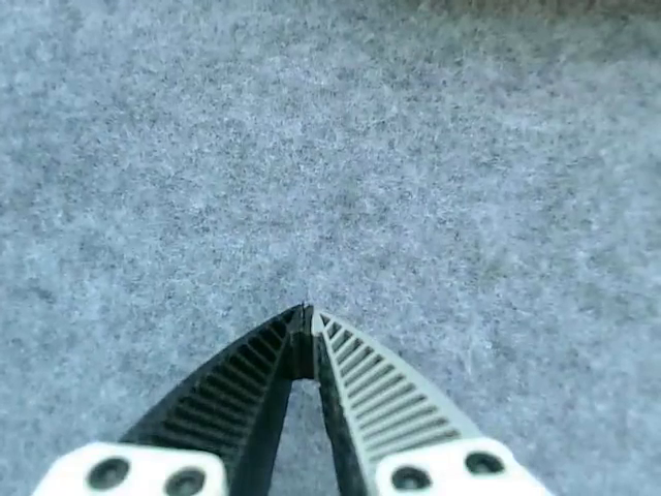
How distant is the surface at (400,276) from the surface at (573,269)?
Answer: 0.049 metres
Depth of the surface at (573,269) from the viewer?
Answer: 0.134 metres
The surface at (235,217) is less than 0.08 metres from camera, true?
Answer: no
Depth reading at the surface at (391,16)?
Answer: 0.130 metres
Which is farther out, the surface at (509,391) or the surface at (134,459)?
Answer: the surface at (509,391)
